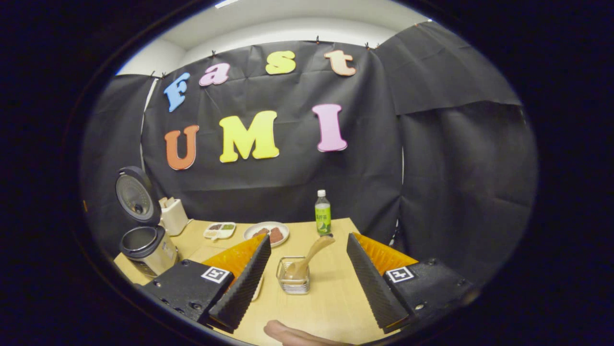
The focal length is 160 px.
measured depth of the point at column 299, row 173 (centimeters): 82.0
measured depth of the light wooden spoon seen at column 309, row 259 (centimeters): 30.6
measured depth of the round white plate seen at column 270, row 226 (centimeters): 68.2
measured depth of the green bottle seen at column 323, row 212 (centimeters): 57.8
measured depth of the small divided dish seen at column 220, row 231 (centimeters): 61.4
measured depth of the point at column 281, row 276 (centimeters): 29.2
